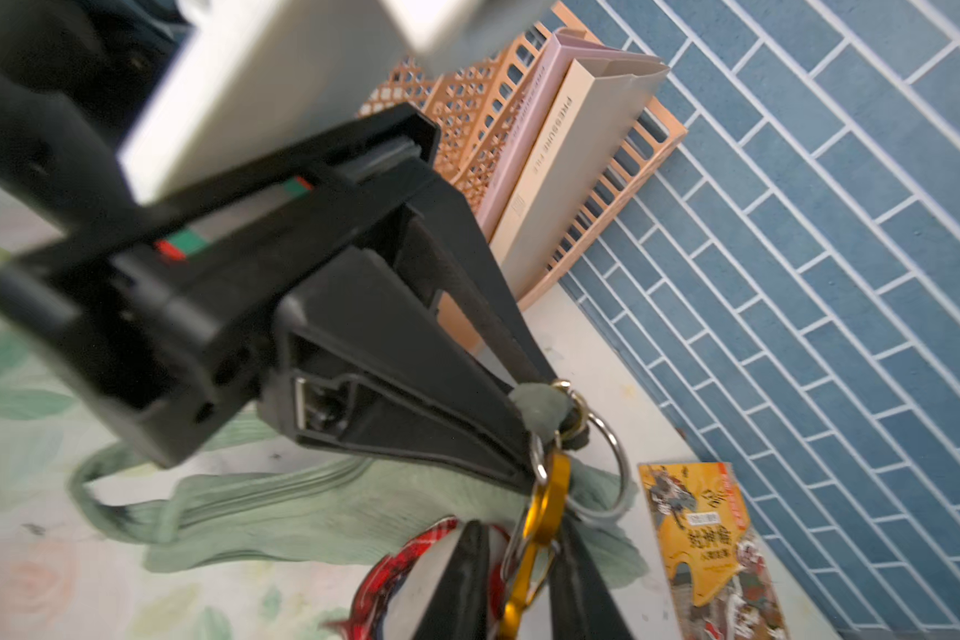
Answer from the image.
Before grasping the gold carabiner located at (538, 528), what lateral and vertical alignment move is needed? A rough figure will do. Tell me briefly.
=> Roughly 6 mm to the right and 9 mm up.
